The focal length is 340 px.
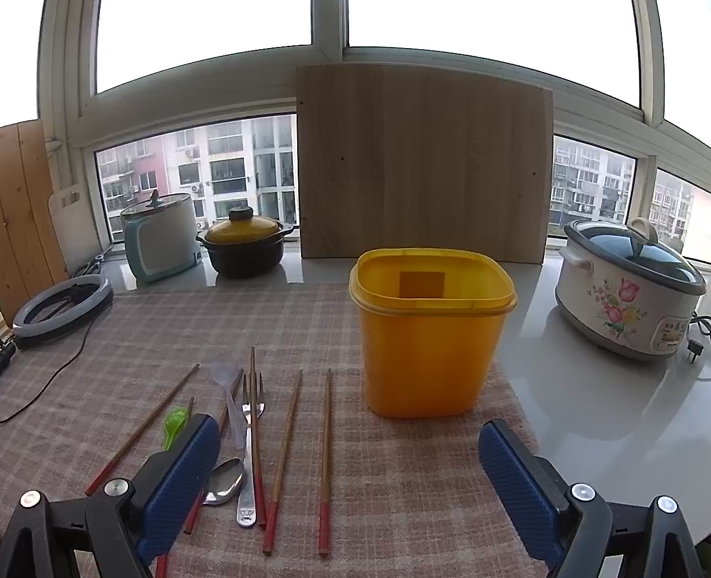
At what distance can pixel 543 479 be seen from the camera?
72 millimetres

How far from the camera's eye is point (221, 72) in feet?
1.922

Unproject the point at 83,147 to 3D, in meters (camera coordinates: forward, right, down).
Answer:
(0.635, -0.704, -0.394)

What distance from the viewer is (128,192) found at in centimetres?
75.9

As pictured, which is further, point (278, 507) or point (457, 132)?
point (457, 132)

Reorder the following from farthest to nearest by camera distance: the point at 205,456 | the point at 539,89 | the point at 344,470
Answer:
the point at 539,89 > the point at 344,470 > the point at 205,456

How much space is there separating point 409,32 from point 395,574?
91.3 cm

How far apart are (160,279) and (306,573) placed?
2.024 ft

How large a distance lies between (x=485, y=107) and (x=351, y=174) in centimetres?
31.1

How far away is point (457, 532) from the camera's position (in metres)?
0.204

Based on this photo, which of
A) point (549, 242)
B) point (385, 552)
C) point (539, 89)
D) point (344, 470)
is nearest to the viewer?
point (385, 552)

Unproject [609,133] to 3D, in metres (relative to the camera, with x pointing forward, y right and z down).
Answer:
(0.631, 0.642, -0.411)

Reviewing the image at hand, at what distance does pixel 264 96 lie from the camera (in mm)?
616

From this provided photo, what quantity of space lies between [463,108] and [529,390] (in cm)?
53.4

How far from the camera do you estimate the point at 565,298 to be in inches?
18.18

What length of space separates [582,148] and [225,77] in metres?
0.929

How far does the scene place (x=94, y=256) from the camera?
760 mm

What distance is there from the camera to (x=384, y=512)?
0.226 m

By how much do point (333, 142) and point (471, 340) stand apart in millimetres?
517

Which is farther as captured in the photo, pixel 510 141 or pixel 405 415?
pixel 510 141

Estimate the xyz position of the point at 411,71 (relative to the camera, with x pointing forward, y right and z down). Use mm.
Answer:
(570, 111, -428)

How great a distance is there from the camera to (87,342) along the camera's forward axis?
42.6 cm

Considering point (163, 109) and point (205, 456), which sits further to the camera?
point (163, 109)
